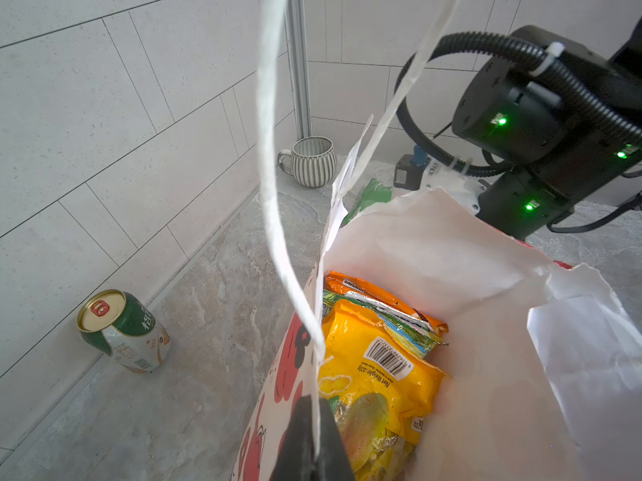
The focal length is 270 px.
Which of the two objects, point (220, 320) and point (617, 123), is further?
point (220, 320)

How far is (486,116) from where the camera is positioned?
203 mm

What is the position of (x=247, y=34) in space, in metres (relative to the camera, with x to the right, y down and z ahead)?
(-0.143, -0.367, 0.528)

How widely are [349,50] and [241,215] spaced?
16.89 inches

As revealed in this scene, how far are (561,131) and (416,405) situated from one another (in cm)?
23.3

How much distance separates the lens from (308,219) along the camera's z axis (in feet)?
1.82

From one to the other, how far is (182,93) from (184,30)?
0.08 meters

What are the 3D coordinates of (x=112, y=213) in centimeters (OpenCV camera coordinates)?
(-30.2, -3.6, 37.5)

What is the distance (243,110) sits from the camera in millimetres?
566

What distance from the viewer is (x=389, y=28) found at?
58.1 cm

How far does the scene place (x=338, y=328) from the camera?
0.24 metres

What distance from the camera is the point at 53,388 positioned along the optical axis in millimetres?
345

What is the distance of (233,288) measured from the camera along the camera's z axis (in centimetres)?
44.9

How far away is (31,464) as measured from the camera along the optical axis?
0.962 ft

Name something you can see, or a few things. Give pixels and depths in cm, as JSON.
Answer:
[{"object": "glossy snack packets", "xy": [376, 375], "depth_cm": 24.6}]

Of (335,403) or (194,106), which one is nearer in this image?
(335,403)

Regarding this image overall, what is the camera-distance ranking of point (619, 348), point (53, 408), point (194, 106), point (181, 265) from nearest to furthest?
point (619, 348) → point (53, 408) → point (194, 106) → point (181, 265)
